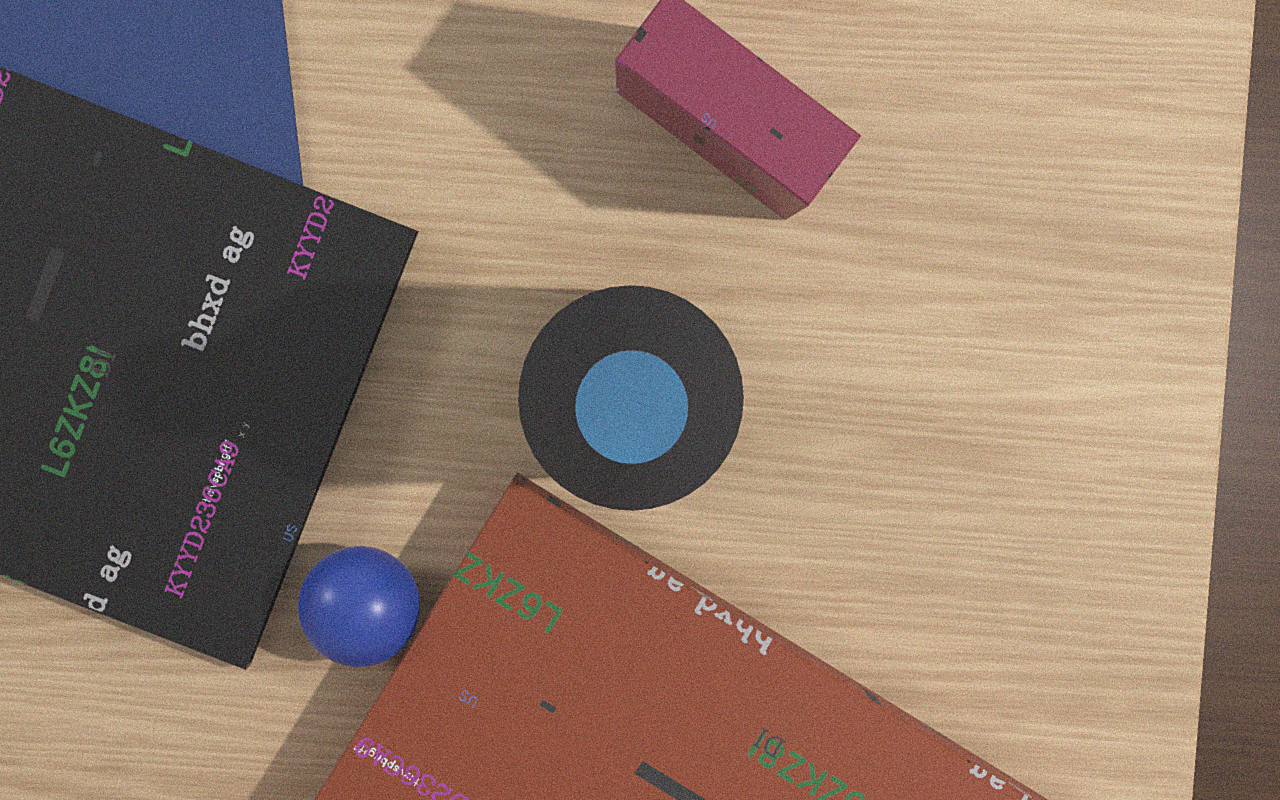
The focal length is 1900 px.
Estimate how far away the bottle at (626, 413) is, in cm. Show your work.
Real span ≈ 6.5 cm
Endpoints: (603, 506), (658, 289)
Apparent span = √((658 − 603)² + (506 − 289)²) = 224 px
Depth = focal length × real span / apparent span = 1900 × 6.5 / 224 = 55.1 cm
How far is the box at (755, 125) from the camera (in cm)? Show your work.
Real span ≈ 7.6 cm
Endpoints: (634, 34), (827, 180)
Apparent span = √((827 − 634)² + (180 − 34)²) = 242 px
Depth = focal length × real span / apparent span = 1900 × 7.6 / 242 = 59.7 cm
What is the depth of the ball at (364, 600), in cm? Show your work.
Real span ≈ 4.2 cm
Endpoints: (316, 649), (401, 563)
Apparent span = √((401 − 316)² + (649 − 563)²) = 121 px
Depth = focal length × real span / apparent span = 1900 × 4.2 / 121 = 66.0 cm
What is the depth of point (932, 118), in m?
0.691
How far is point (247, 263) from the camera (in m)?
0.677
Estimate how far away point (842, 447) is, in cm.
69.6
